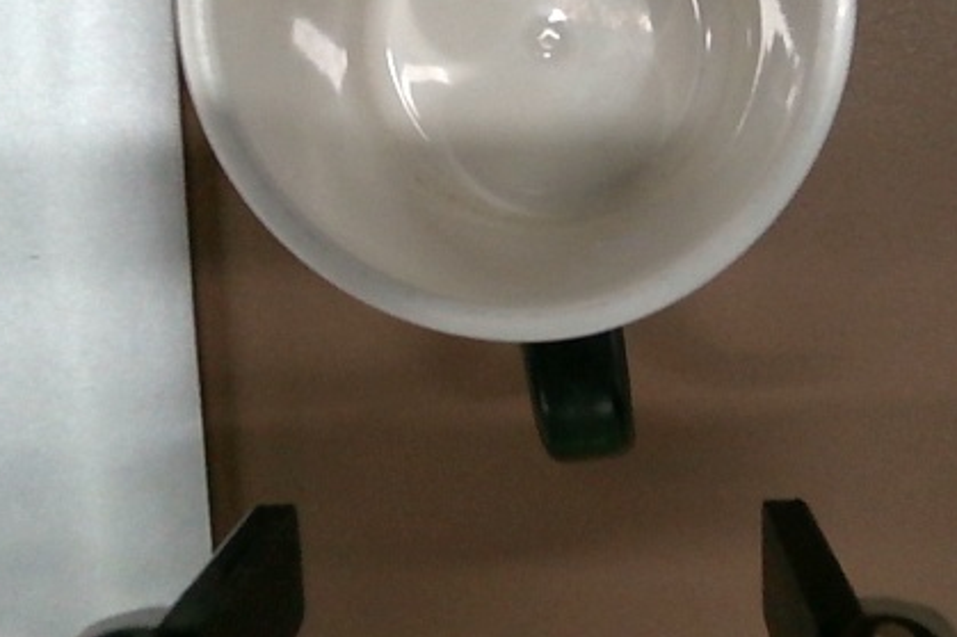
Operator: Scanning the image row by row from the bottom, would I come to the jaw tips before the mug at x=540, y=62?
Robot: yes
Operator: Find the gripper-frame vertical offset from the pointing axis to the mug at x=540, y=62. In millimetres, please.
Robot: 87 up
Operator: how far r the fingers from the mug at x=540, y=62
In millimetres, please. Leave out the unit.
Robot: 102
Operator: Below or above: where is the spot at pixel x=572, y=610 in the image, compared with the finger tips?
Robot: below
